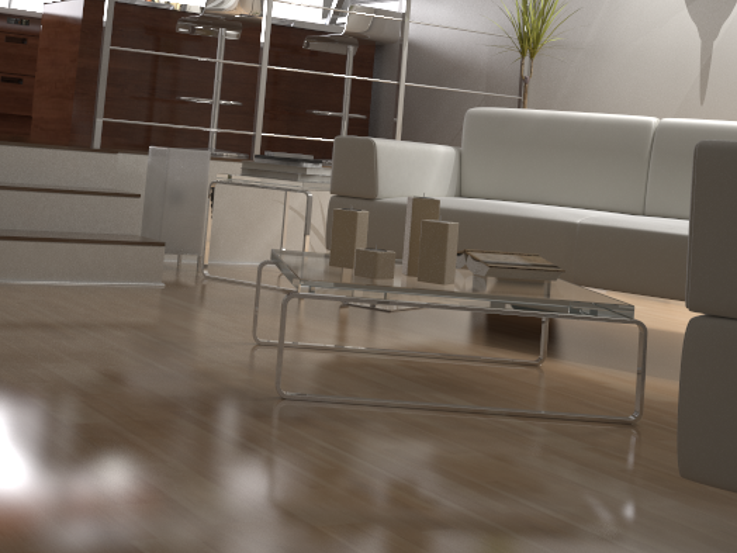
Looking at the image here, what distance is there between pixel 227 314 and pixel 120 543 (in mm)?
2191

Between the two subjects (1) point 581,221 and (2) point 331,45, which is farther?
(2) point 331,45

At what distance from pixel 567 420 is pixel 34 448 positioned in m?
1.20

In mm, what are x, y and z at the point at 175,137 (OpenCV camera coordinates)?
(-1034, -733, 6551)

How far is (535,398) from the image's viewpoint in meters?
2.99

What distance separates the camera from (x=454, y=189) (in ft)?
15.2

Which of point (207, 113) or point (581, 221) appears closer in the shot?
point (581, 221)

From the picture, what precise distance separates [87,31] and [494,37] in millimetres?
2130

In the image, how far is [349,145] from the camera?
13.7ft

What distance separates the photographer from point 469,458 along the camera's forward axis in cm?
234

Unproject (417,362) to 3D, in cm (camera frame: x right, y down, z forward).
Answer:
(12, 21, 332)

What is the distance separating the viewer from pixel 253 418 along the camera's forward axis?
8.10 ft

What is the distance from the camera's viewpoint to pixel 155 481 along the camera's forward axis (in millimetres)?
1965

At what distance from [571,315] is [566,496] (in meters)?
0.67

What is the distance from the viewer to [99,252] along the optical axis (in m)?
4.24

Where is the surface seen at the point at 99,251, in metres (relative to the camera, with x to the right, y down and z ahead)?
(-0.92, -0.08, 4.24)

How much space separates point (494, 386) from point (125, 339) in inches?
36.5

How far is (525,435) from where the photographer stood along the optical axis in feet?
8.47

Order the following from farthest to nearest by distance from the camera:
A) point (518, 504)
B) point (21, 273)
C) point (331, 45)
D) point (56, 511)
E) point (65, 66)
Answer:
point (331, 45)
point (65, 66)
point (21, 273)
point (518, 504)
point (56, 511)

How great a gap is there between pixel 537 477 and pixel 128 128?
455cm

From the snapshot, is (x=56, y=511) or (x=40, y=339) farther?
(x=40, y=339)

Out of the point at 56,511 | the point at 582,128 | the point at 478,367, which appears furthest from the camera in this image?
the point at 582,128

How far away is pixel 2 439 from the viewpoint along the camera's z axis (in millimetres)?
2106
